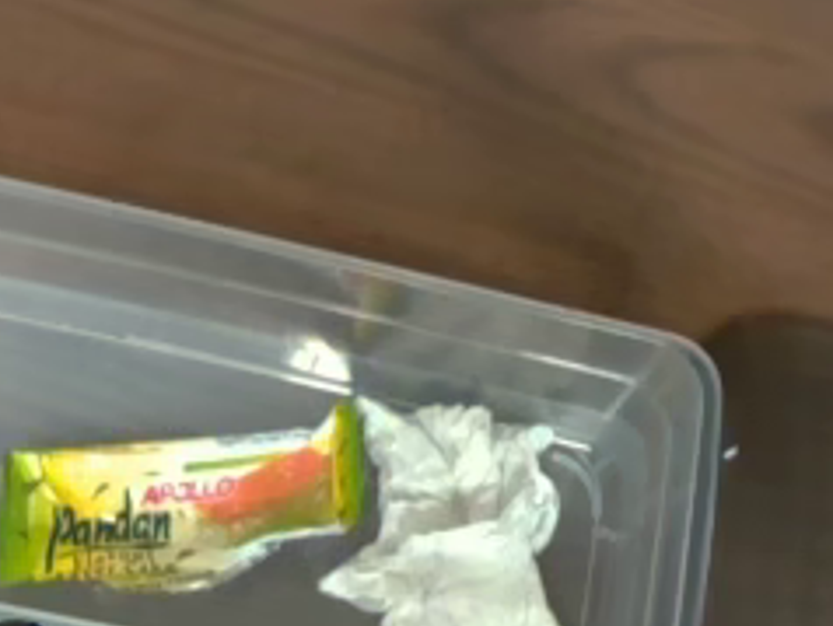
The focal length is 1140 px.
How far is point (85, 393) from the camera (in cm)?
44.1
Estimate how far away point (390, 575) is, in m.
0.391
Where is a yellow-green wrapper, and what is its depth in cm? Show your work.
Location: (127, 515)
Endpoints: (170, 442), (192, 584)
Size in pixels = sqrt((192 - 170)^2 + (584 - 442)^2) = 144 px
Actual size ≈ 5.2 cm
Depth = focal length * actual size / size in pixels = 1140 * 5.2 / 144 = 41.2 cm
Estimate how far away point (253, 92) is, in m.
0.526
